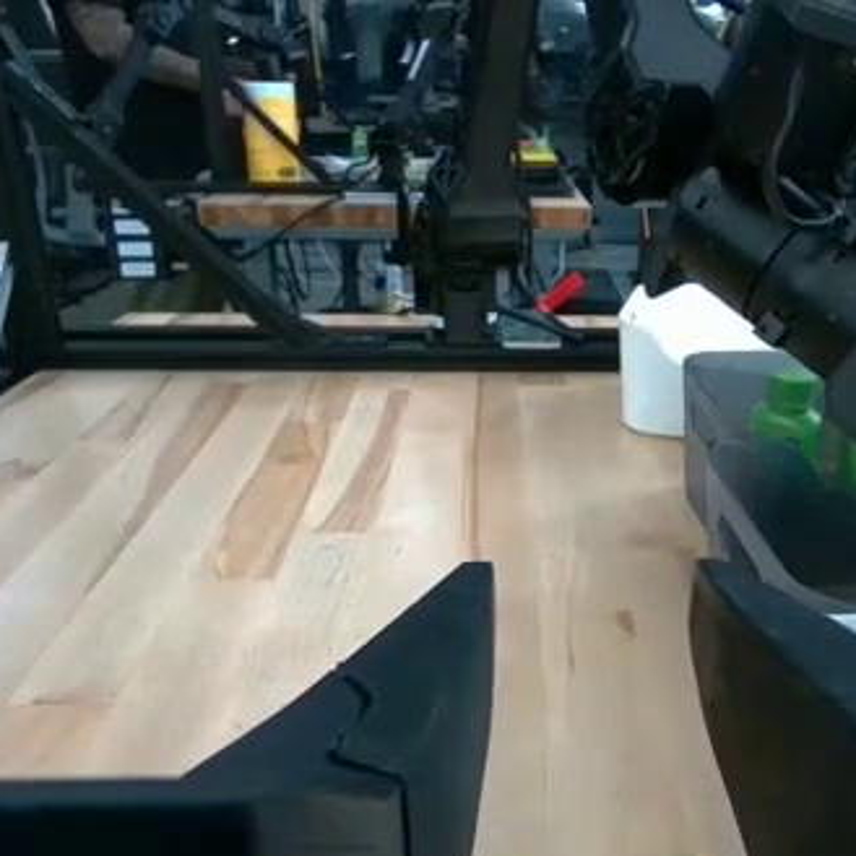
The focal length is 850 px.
teleop check: sideways distance from claw to the grey bin near 797,529, in cm? Digits only. Positive means right.
Answer: 11.7
What's the forward offset of the grey bin near 797,529 from the fingertips along the tool axis, in cm? Digits only.
Answer: 27.4
